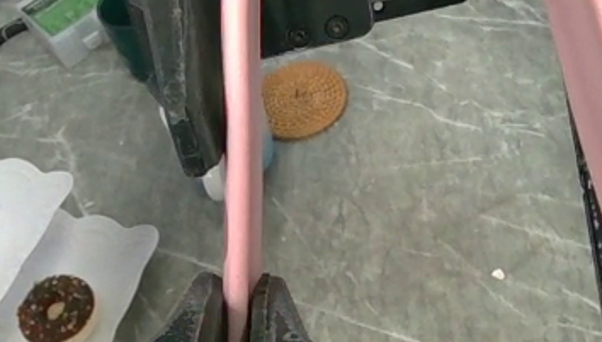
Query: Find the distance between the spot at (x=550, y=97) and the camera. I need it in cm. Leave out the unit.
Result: 68.5
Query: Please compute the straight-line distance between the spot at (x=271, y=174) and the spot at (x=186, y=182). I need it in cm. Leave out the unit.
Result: 8.4
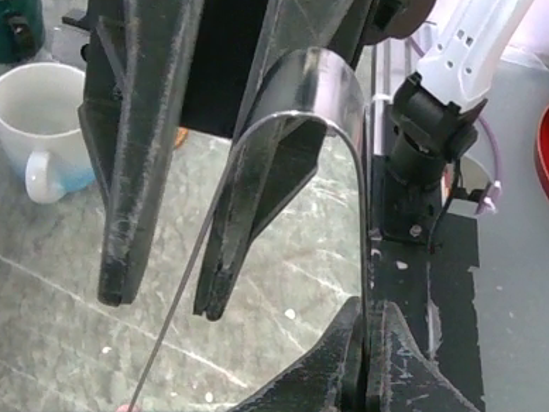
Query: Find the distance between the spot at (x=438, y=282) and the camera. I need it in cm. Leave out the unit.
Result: 62.1
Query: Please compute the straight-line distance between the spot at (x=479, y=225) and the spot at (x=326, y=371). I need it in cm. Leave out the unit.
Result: 62.2
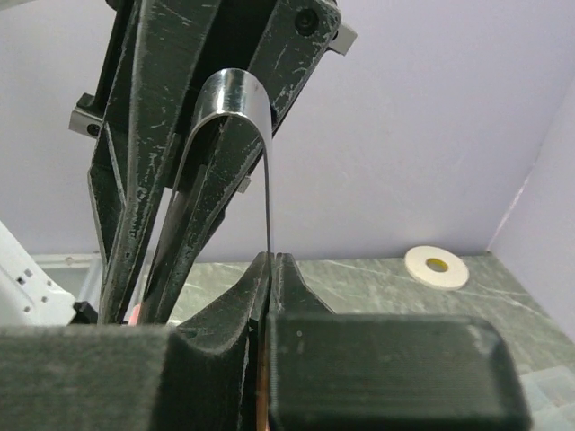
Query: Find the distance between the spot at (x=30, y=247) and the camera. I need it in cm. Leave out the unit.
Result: 68.8
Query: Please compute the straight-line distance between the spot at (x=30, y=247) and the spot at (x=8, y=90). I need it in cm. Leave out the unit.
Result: 28.1
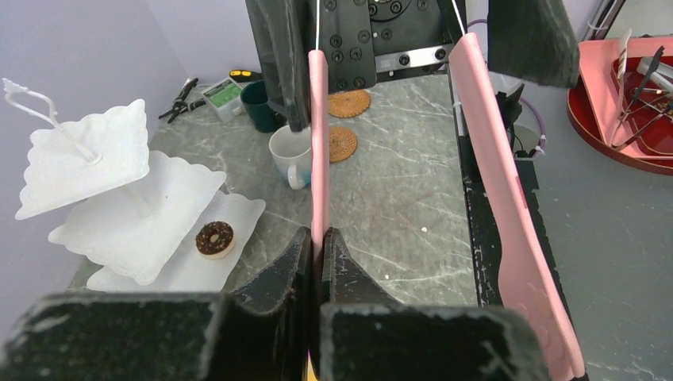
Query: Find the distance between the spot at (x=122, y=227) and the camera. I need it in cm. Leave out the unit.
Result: 49.5
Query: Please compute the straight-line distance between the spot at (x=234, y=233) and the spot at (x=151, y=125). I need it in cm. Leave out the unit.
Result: 42.2
